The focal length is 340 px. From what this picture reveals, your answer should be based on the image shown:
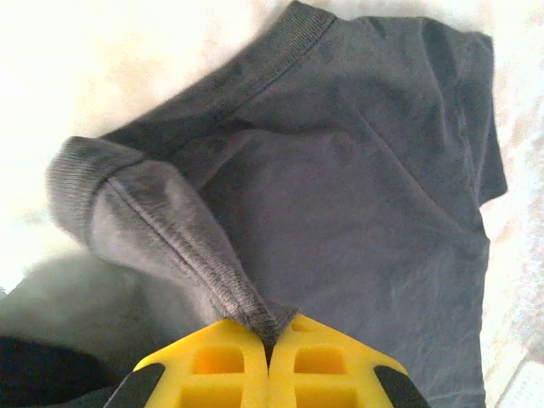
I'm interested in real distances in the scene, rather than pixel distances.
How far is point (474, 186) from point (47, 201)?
0.358 meters

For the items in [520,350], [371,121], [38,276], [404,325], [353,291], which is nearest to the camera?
[38,276]

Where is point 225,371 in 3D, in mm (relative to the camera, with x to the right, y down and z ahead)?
(-9, 36, 73)

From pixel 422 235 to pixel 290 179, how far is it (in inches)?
6.58

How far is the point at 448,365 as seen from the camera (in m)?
0.400

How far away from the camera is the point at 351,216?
10.71 inches

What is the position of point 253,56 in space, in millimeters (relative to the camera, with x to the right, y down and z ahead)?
(-7, -86, 191)

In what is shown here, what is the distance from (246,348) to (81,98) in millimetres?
146

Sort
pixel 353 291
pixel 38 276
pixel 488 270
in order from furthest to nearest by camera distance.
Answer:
pixel 488 270
pixel 353 291
pixel 38 276

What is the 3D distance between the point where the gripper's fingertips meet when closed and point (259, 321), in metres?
0.016

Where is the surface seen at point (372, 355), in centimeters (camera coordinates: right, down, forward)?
(2.1, 3.0, 6.7)

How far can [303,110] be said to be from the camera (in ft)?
0.734

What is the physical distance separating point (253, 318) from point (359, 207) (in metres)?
0.213

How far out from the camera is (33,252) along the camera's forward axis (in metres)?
0.167

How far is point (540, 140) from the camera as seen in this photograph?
0.388 m

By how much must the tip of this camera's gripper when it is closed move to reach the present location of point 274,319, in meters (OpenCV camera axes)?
(0.001, -0.007, -0.013)

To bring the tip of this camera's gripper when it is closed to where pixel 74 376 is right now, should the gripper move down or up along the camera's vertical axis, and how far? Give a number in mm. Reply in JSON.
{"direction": "down", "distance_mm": 63}

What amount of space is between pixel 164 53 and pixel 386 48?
0.505 ft

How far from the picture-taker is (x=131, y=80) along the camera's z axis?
0.541 ft

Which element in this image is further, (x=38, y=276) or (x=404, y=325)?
(x=404, y=325)

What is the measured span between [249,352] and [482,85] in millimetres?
322

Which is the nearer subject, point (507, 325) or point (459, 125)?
point (459, 125)

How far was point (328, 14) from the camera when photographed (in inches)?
7.88

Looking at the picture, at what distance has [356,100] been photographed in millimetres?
241

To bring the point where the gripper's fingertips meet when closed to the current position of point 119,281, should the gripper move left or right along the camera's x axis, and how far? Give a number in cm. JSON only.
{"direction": "left", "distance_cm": 8.6}

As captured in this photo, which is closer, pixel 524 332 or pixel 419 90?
pixel 419 90

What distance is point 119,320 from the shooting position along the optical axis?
20.1cm
